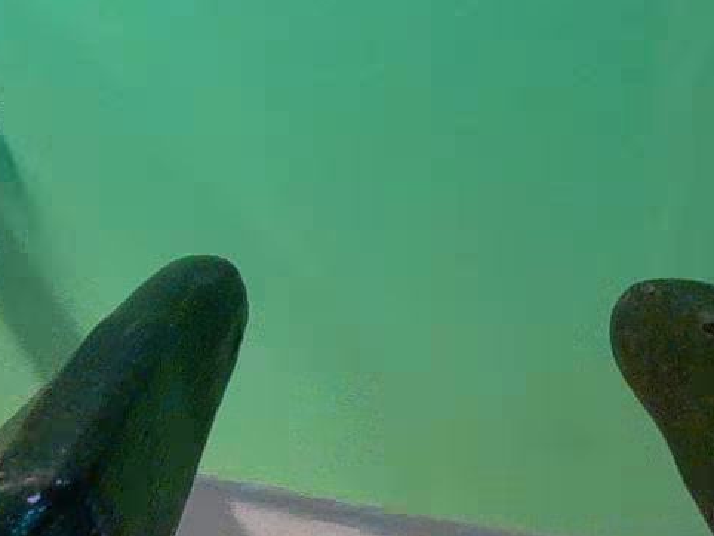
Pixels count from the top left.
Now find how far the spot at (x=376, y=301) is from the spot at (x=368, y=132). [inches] 2.1 inches.
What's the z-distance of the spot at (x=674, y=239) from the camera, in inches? 5.7 inches.
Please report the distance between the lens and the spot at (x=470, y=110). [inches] 5.5 inches.
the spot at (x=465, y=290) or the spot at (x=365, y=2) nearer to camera The spot at (x=365, y=2).
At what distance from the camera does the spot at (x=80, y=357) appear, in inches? 2.7 inches.
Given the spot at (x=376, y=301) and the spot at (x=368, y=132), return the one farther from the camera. The spot at (x=376, y=301).
